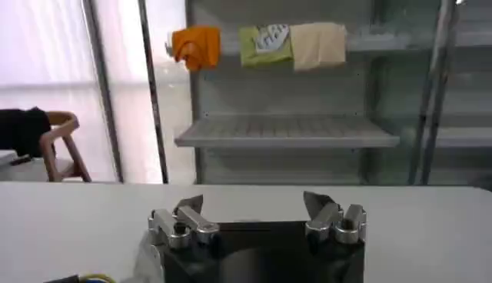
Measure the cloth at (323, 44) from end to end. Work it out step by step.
Real size ≈ 18.6 cm
Endpoints: (292, 48), (345, 42)
Size in pixels = √((345 - 292)² + (48 - 42)²) = 53 px
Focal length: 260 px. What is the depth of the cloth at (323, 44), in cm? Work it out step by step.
Depth = focal length · real size / size in pixels = 260 · 18.6 / 53 = 91.2 cm
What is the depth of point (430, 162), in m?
0.883
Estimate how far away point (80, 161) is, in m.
1.522
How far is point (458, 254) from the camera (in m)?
0.316
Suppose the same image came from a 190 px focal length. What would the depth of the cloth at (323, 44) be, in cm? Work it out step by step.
Depth = focal length · real size / size in pixels = 190 · 18.6 / 53 = 66.7 cm
